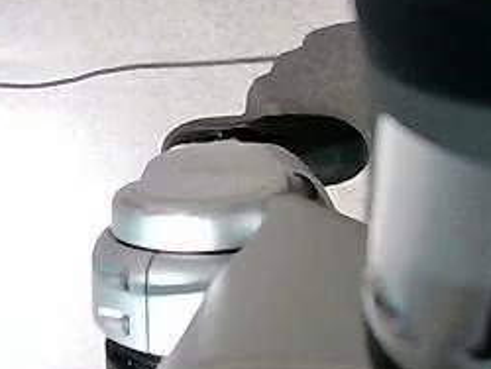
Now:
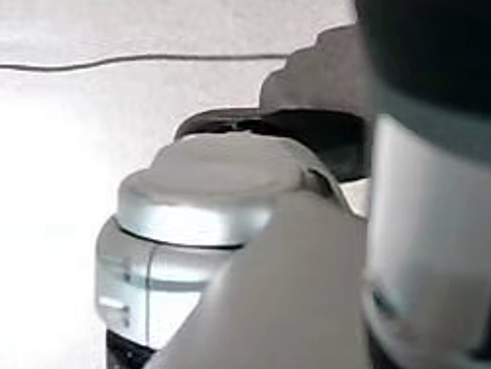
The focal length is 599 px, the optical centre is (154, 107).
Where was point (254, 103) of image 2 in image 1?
[239, 110]
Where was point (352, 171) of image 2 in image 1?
[336, 174]
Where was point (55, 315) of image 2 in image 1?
[52, 329]
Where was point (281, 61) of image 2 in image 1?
[266, 68]
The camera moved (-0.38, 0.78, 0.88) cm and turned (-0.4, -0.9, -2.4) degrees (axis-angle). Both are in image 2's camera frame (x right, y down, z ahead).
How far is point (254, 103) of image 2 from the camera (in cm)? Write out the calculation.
In image 1: (239, 110)
Lens distortion: small
With the camera's turn undone = (239, 110) rotated by (0.4, 0.9, 2.4) degrees = (249, 110)
Shift in y = 110 − 103 = 7 px, too small to triangulate
Depth by eye ≈ 61.7 cm
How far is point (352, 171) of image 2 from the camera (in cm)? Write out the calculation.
In image 1: (336, 174)
Lens distortion: small
With the camera's turn undone = (336, 174) rotated by (0.4, 0.9, 2.4) degrees = (343, 178)
Shift in x = 343 − 352 = -9 px, too small to triangulate
Depth by eye ≈ 58.5 cm
